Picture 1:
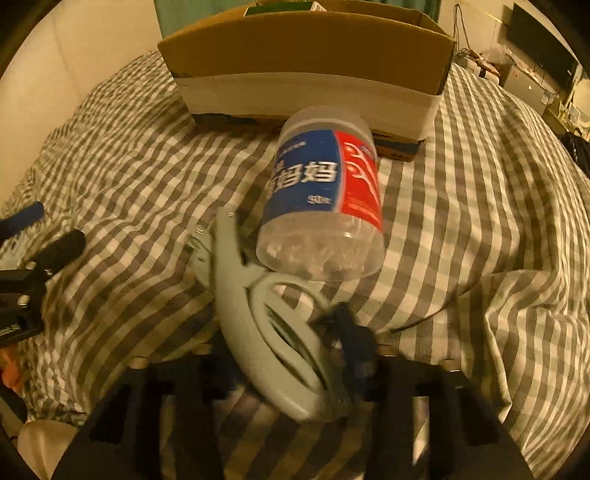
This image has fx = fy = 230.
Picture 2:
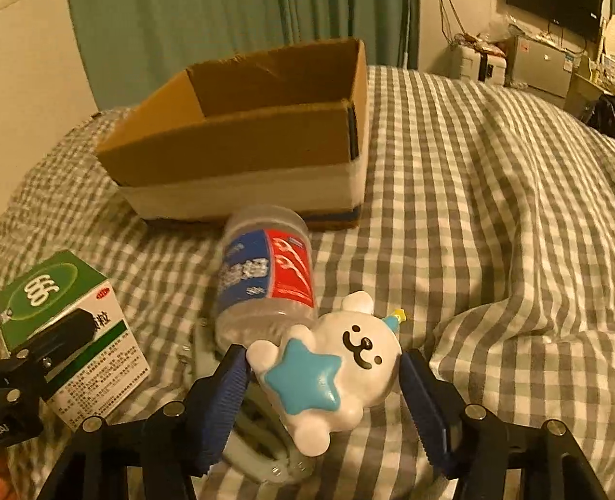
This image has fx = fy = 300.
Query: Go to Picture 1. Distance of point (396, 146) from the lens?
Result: approximately 14.6 cm
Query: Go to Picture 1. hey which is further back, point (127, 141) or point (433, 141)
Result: point (127, 141)
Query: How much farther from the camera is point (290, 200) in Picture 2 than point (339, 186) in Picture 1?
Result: 13.0 cm
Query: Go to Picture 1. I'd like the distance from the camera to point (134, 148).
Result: approximately 17.9 cm
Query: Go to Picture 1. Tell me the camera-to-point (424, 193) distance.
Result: approximately 13.5 cm
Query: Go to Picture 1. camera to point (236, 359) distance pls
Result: approximately 8.0 cm
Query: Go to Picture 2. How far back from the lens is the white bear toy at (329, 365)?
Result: approximately 9.9 cm
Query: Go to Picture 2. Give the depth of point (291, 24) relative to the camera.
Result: approximately 162.8 cm
